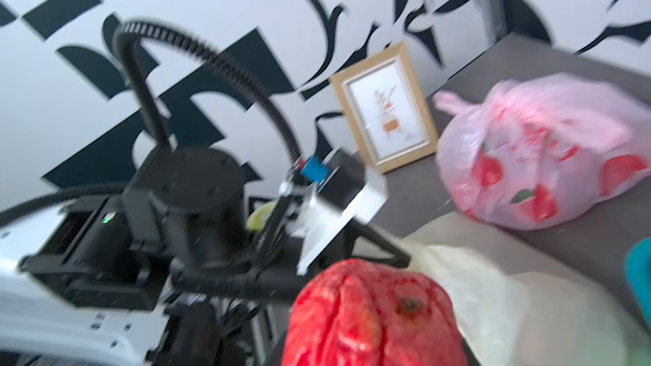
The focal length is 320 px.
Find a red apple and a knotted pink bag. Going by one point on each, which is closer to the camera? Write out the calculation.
Red apple: at (373, 364), depth ≈ 6.1 cm
Knotted pink bag: at (552, 153), depth ≈ 37.4 cm
Comparison: 6.1 < 37.4
Closer to the camera: red apple
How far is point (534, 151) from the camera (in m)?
0.388
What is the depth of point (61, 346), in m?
0.351
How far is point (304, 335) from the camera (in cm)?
6.8
